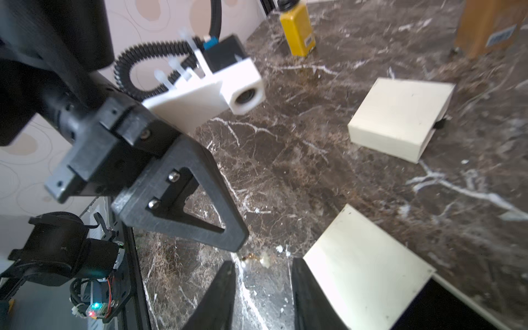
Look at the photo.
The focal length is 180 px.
If the end effector should aim straight at the yellow jar, what in-plane move is needed? Round it.
Answer:
0.06 m right, 0.15 m up
From the tips of the fingers, how far forward along the approach axis is the yellow jar? Round it.
Answer:
about 0.37 m
